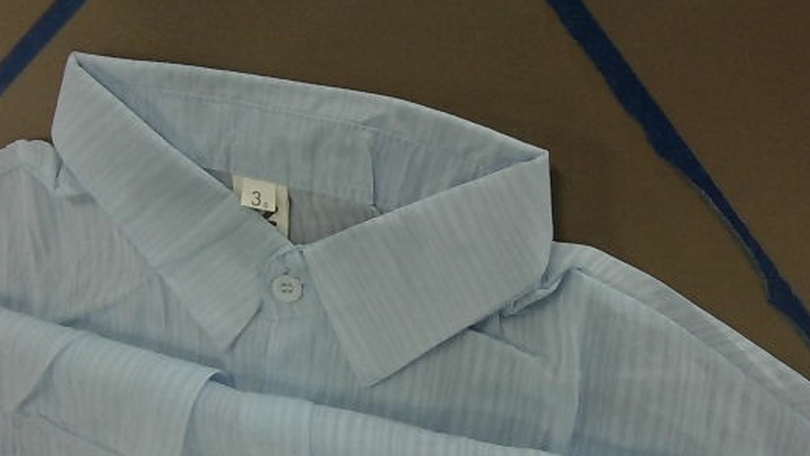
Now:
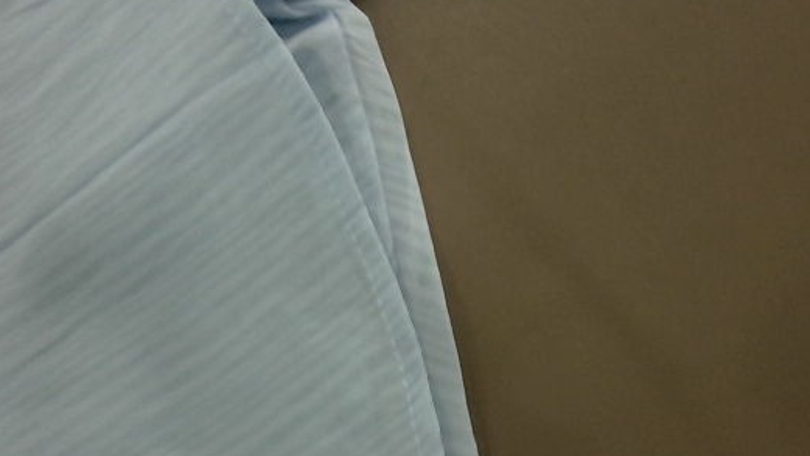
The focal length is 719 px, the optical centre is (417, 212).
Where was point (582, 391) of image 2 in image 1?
out of view
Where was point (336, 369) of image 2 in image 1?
out of view
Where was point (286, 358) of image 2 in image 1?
out of view
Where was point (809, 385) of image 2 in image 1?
out of view
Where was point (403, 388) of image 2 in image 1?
out of view
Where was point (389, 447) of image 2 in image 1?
out of view
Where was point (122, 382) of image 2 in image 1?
out of view
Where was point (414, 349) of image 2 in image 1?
out of view
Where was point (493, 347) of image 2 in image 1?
out of view
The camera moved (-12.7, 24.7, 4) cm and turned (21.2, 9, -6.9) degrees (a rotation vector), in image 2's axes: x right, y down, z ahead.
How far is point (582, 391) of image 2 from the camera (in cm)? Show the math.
Same point in image 1: out of view, so can't triangulate
Estimated depth ≈ 18.8 cm
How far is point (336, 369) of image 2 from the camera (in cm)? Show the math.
Same point in image 1: out of view, so can't triangulate
Estimated depth ≈ 19.1 cm
